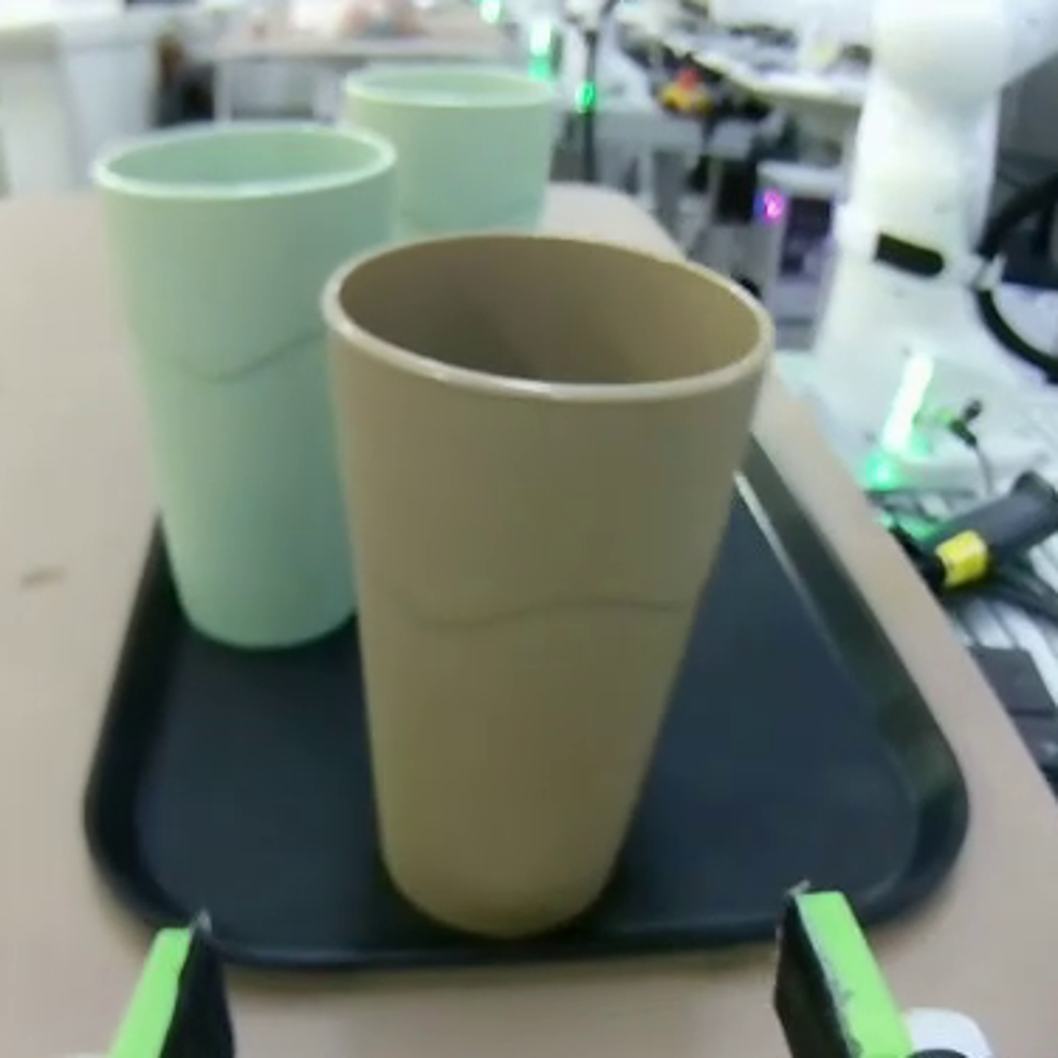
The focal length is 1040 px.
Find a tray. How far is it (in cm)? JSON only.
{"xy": [229, 782], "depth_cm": 30.2}
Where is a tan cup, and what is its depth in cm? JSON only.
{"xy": [543, 396], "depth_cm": 15.8}
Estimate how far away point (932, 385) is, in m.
0.725
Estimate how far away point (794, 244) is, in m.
2.844
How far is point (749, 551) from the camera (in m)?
0.403
